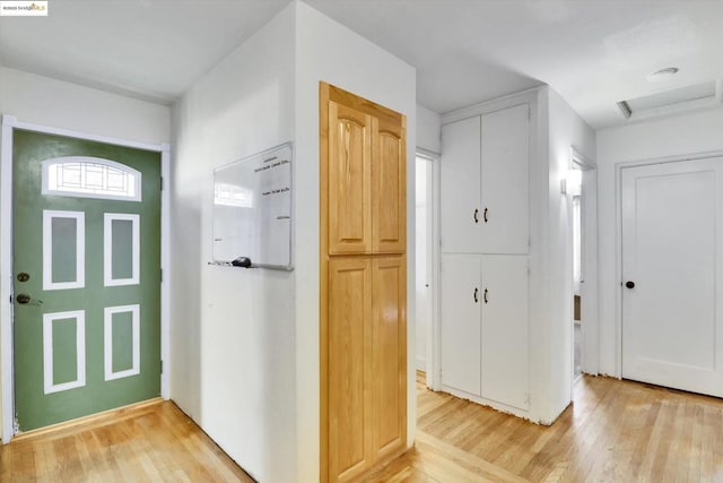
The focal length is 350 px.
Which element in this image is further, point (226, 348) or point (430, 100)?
point (430, 100)

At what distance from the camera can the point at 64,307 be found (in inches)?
107

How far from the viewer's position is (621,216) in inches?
145

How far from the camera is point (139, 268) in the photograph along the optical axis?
306 centimetres

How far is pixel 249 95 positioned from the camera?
83.7 inches

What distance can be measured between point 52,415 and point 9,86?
240cm

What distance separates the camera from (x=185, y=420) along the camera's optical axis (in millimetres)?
2789

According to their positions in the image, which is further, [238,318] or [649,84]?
[649,84]

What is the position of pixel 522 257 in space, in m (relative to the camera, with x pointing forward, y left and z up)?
(2.83, -1.29, -0.13)

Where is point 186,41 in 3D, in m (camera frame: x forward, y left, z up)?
(2.14, 1.06, 1.21)

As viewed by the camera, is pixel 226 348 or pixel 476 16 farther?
pixel 226 348

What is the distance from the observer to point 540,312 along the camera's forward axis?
272cm

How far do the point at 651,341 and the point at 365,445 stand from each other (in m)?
3.20

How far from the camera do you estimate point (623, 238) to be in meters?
3.69

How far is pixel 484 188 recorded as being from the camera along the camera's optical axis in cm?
307

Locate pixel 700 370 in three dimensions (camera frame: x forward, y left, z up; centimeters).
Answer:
(325, -313, -119)

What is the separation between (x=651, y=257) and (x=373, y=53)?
11.1ft

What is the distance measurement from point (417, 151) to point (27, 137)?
117 inches

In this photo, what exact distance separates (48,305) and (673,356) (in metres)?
5.43

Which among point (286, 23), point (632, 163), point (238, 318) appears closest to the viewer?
point (286, 23)

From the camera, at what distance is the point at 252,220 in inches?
82.7

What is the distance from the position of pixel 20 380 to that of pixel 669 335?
216 inches

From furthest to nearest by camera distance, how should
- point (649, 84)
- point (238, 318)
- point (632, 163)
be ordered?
point (632, 163) > point (649, 84) > point (238, 318)
